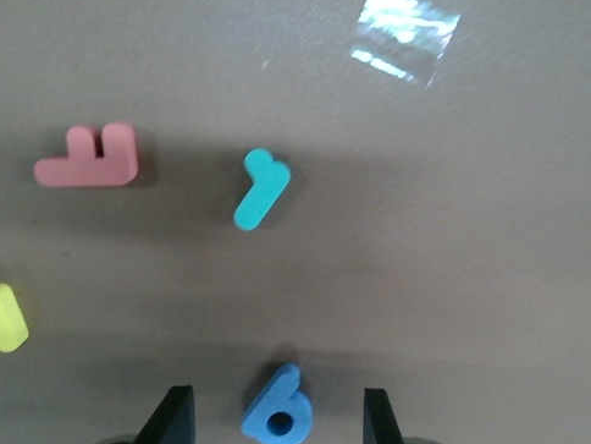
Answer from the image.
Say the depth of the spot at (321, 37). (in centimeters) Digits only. 15
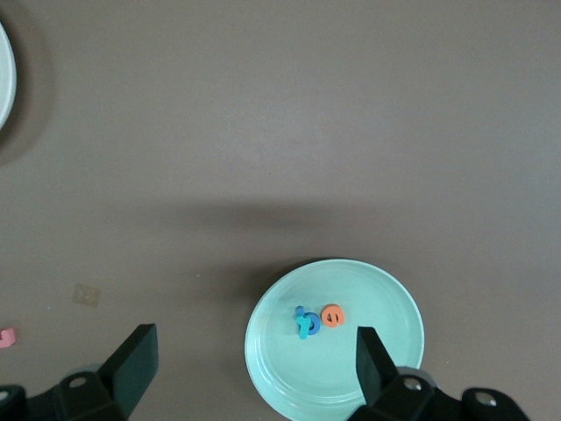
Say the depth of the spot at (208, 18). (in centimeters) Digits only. 35
